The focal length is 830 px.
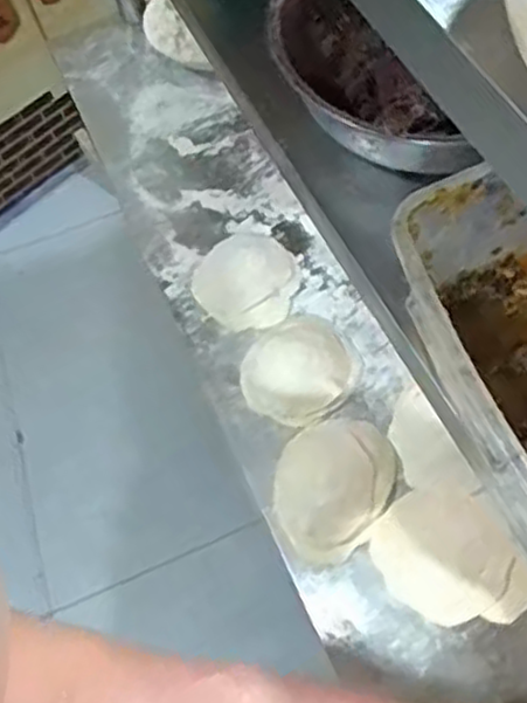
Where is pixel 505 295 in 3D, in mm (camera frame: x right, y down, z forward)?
(153, -35, 513)

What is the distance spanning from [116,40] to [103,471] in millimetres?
826

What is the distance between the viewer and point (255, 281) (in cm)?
82.5

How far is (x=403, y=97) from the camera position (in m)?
0.546

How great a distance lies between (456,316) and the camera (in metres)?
0.514

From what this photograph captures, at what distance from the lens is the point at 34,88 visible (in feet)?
4.411

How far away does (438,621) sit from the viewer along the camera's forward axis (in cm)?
71.6

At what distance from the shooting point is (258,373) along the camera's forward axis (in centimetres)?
79.4

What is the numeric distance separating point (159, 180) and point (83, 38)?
0.682 ft

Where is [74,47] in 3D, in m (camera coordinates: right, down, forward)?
(-0.221, -0.354, 0.951)

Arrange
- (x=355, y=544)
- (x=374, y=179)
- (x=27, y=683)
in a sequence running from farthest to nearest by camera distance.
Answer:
(x=355, y=544)
(x=374, y=179)
(x=27, y=683)

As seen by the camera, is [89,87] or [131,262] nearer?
[89,87]

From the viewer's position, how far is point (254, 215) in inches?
35.18

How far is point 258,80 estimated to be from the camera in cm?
62.7

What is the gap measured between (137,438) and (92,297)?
273mm

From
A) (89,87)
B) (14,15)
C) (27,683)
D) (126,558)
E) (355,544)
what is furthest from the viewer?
(126,558)

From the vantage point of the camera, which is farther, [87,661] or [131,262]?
[131,262]

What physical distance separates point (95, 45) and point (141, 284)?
699mm

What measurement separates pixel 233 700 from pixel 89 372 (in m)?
1.215

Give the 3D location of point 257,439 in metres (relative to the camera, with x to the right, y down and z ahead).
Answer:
(-0.003, 0.079, 0.808)

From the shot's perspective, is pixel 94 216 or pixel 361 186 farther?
pixel 94 216

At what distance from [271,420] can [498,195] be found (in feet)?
1.294

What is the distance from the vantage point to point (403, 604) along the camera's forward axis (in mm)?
723
